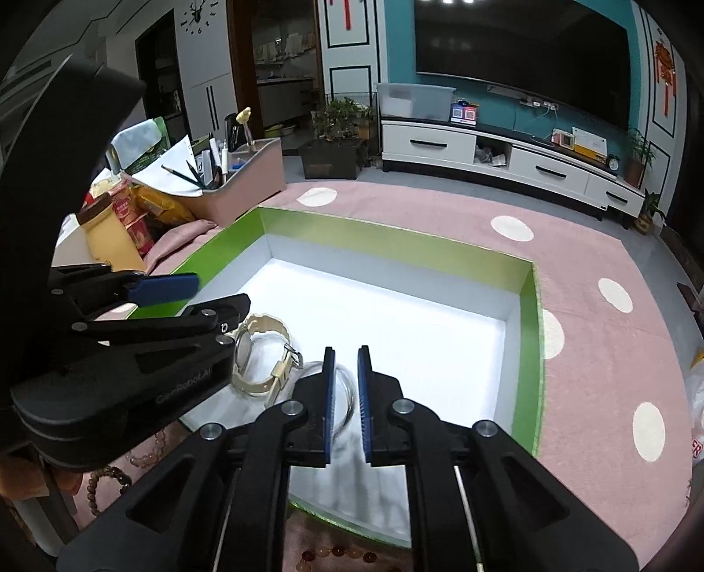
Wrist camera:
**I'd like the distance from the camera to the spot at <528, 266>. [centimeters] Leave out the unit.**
18.3

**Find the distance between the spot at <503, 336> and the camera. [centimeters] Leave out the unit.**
21.5

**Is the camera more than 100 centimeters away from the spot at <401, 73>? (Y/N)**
Y

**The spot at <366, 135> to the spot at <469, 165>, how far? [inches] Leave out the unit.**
29.1

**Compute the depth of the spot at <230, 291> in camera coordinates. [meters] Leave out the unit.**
0.271

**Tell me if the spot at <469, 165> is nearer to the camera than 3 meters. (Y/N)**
Y

